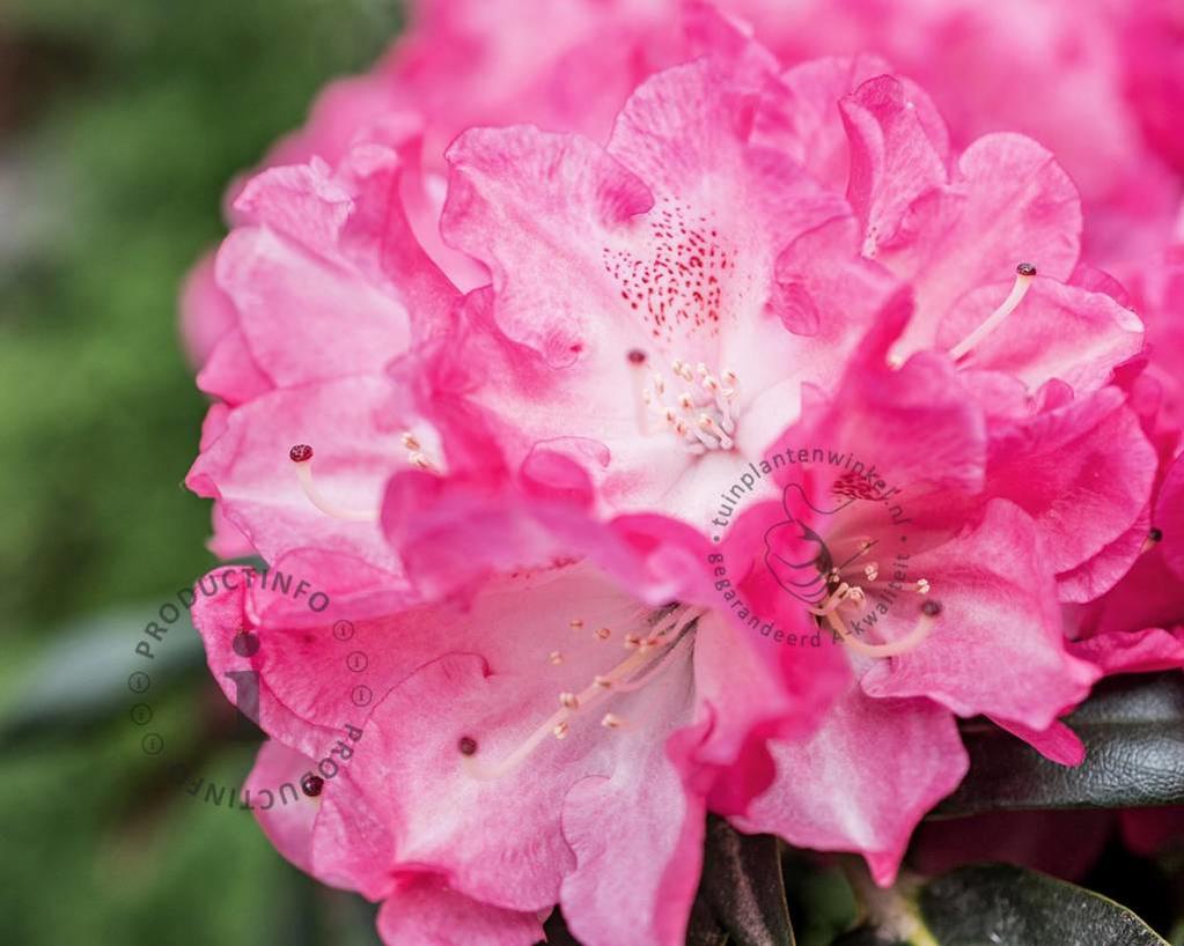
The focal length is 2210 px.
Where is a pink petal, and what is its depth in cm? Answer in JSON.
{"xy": [863, 781], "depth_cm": 19.7}
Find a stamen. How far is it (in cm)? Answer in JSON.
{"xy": [566, 711], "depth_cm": 20.7}
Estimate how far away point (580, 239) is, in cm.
21.3
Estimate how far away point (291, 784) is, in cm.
22.1
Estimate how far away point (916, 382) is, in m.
0.19
